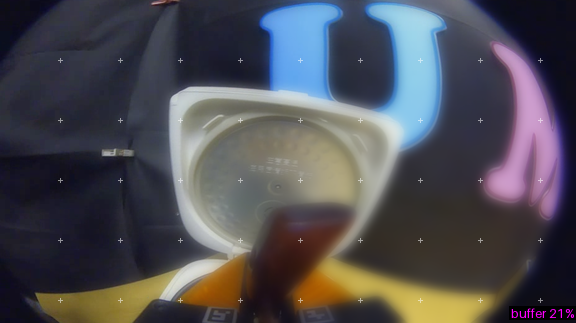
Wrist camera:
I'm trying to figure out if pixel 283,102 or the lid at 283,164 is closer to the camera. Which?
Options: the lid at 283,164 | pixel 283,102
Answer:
pixel 283,102
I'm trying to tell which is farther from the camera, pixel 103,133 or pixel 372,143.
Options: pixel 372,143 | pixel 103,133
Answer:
pixel 103,133
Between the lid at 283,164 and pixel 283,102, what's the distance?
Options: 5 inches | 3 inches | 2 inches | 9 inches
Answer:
3 inches
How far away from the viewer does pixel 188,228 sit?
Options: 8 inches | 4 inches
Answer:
8 inches
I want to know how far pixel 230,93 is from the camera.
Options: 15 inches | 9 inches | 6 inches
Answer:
6 inches
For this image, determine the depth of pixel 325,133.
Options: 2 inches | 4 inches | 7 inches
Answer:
7 inches
